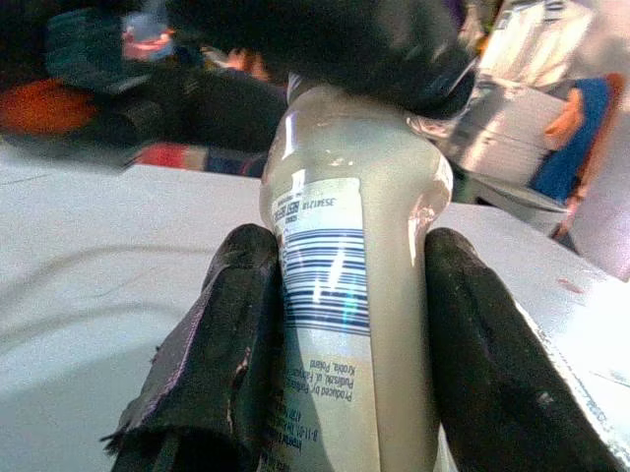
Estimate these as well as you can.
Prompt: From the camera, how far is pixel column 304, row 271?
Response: 7.5cm.

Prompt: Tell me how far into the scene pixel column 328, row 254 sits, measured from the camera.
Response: 7.4cm.

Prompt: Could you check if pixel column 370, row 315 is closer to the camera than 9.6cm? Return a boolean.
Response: True

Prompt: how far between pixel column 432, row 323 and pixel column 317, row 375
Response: 2.3cm.

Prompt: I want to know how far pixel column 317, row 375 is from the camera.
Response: 6.7cm.

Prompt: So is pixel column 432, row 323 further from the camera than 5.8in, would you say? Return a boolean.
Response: False

